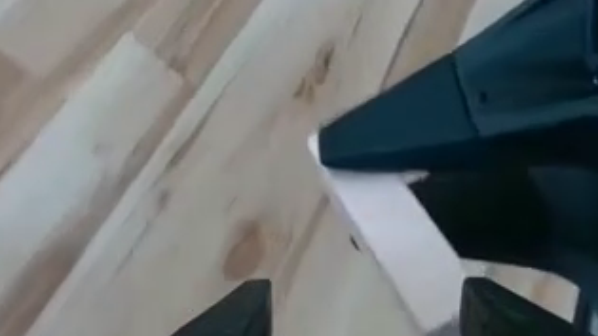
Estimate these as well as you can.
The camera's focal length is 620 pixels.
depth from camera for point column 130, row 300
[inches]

10.6 in

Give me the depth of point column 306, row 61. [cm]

36.6 cm

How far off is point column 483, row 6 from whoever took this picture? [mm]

483 mm

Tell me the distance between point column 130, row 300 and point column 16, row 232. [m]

0.055 m

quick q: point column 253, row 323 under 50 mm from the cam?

no

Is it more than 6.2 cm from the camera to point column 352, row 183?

yes

